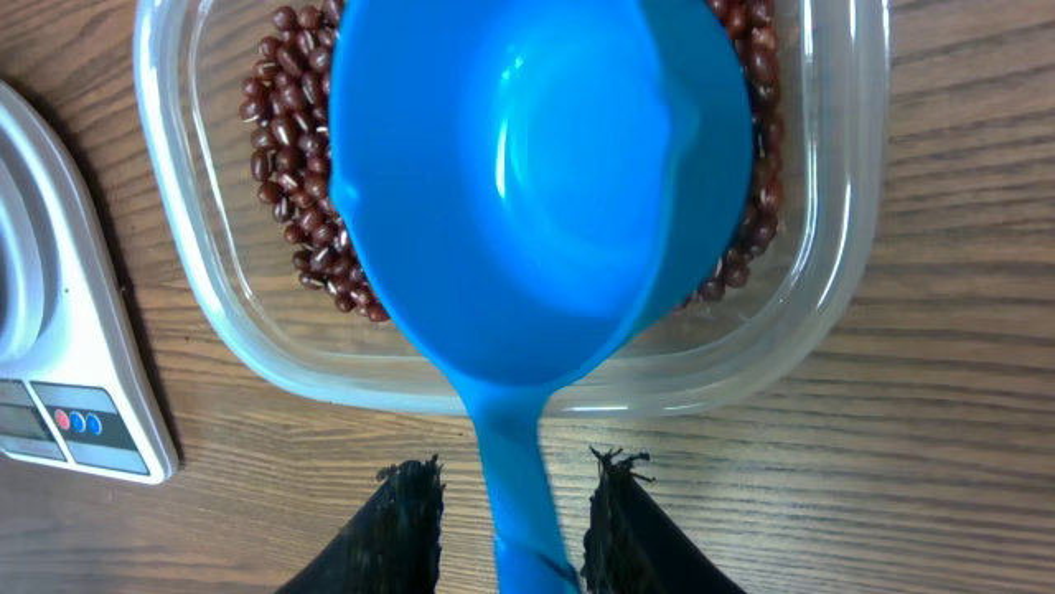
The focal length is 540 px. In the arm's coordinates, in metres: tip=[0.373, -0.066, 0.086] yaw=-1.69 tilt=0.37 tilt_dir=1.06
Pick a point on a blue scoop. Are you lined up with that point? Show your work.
Blue scoop: pixel (539, 117)
Where the gripper would land: (620, 323)
Gap right in the picture ≈ -0.017 m
Gap up in the picture ≈ 0.064 m
Picture right, in the arm's axes = (cos(yaw), sin(yaw)) = (cos(-1.69), sin(-1.69)) = (-0.119, -0.993)
Picture up, in the arm's axes = (-sin(yaw), cos(yaw)) = (0.993, -0.119)
Move = gap right × picture right + gap up × picture up = -0.017 × (-0.119, -0.993) + 0.064 × (0.993, -0.119) = (0.066, 0.009) m
Goal = tip + move = (0.373, -0.066) + (0.066, 0.009) = (0.439, -0.057) m
Distance to move = √(0.066² + 0.009²) = 0.067 m
Lined up (within 0.02 m)? 0.067 ≥ 0.02, so no
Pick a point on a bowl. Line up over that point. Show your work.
Bowl: pixel (722, 347)
Where the gripper would land: (620, 323)
Gap right in the picture ≈ 0.032 m
Gap up in the picture ≈ -0.002 m
Picture right, in the arm's axes = (cos(yaw), sin(yaw)) = (cos(-1.69), sin(-1.69)) = (-0.119, -0.993)
Picture up, in the arm's axes = (-sin(yaw), cos(yaw)) = (0.993, -0.119)
Move = gap right × picture right + gap up × picture up = 0.032 × (-0.119, -0.993) + (-0.002) × (0.993, -0.119) = (-0.006, -0.032) m
Goal = tip + move = (0.373, -0.066) + (-0.006, -0.032) = (0.367, -0.098) m
Distance to move = √((-0.006)² + (-0.032)²) = 0.033 m
Lined up before the move (within 0.02 m)? 0.033 ≥ 0.02, so no
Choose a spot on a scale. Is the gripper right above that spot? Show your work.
Scale: pixel (83, 423)
Where the gripper would land: (620, 323)
Gap right in the picture ≈ -0.283 m
Gap up in the picture ≈ -0.088 m
Picture right, in the arm's axes = (cos(yaw), sin(yaw)) = (cos(-1.69), sin(-1.69)) = (-0.119, -0.993)
Picture up, in the arm's axes = (-sin(yaw), cos(yaw)) = (0.993, -0.119)
Move = gap right × picture right + gap up × picture up = -0.283 × (-0.119, -0.993) + (-0.088) × (0.993, -0.119) = (-0.054, 0.291) m
Goal = tip + move = (0.373, -0.066) + (-0.054, 0.291) = (0.319, 0.225) m
Distance to move = √((-0.054)² + 0.291²) = 0.296 m
Lined up (within 0.02 m)? 0.296 ≥ 0.02, so no
